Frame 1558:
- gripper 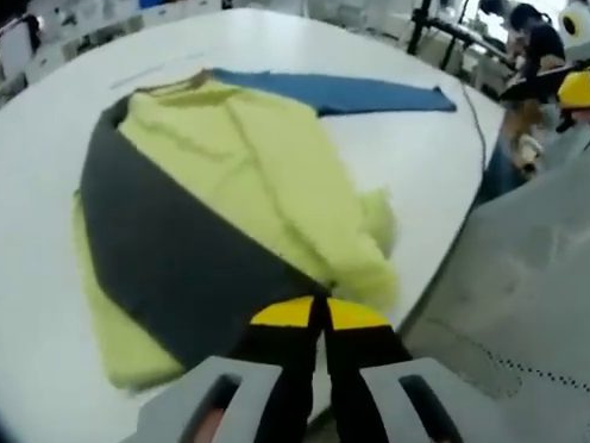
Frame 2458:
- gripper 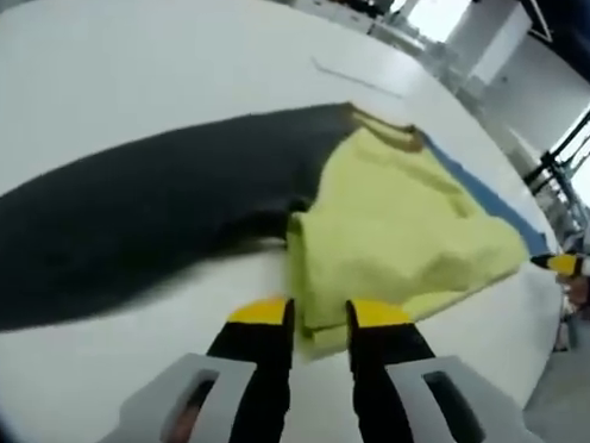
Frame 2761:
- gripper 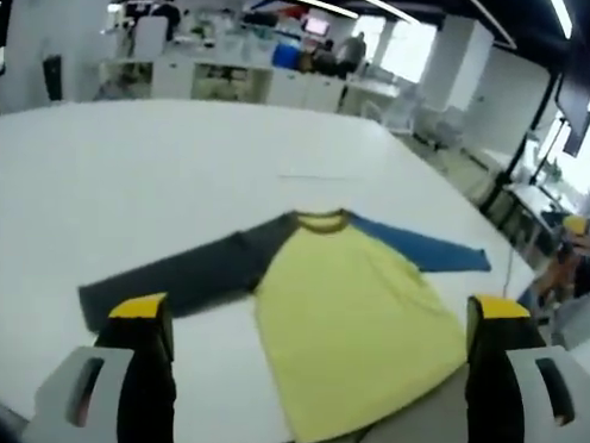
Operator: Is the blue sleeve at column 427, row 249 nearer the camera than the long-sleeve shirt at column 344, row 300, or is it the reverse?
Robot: the long-sleeve shirt
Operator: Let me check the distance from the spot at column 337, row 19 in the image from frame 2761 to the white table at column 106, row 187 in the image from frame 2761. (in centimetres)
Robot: 787 cm
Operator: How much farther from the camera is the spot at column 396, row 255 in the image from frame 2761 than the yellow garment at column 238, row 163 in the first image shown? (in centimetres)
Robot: 28 cm
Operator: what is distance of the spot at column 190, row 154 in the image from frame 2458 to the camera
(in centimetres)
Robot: 17 cm
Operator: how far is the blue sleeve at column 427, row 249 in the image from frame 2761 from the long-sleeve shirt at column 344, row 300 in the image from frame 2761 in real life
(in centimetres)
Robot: 29 cm
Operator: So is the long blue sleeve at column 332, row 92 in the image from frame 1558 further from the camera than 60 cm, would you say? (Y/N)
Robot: N
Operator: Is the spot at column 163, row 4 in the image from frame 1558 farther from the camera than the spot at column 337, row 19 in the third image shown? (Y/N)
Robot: N
